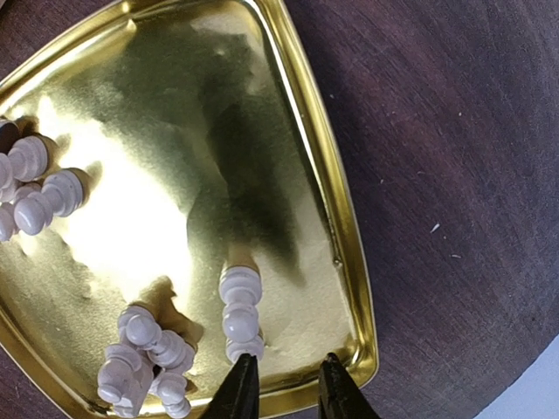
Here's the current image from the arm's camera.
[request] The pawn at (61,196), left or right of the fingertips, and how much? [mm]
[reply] 75 mm left, approximately.
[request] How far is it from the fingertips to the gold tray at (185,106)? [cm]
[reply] About 9.3 cm.
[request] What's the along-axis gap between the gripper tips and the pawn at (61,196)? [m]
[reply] 0.011 m more.
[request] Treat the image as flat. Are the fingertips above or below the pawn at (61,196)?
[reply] In the image, the fingertips are below the pawn at (61,196).
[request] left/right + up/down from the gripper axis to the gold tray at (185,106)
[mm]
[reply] The gripper should go 33 mm left and 81 mm up.
